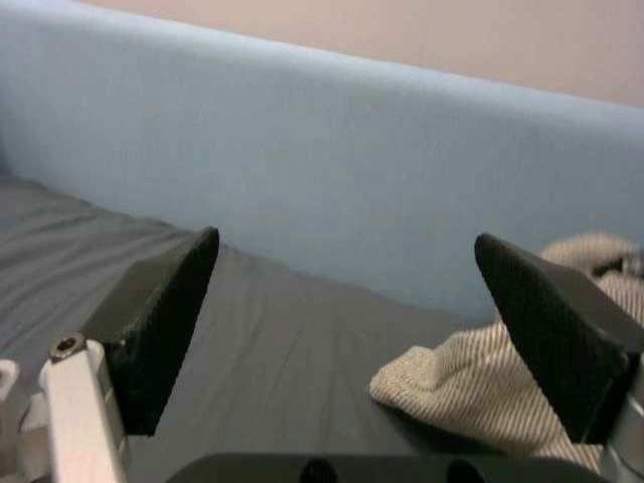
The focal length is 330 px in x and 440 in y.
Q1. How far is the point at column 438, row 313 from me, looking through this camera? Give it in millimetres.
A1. roughly 705 mm

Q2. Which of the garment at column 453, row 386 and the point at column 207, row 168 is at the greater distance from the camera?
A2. the point at column 207, row 168

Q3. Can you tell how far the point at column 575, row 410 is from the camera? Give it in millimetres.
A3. roughly 82 mm

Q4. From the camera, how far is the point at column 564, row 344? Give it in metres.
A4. roughly 0.085 m

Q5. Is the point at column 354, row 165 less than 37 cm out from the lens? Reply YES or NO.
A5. NO

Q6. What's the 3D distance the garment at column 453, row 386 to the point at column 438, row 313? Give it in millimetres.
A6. roughly 349 mm

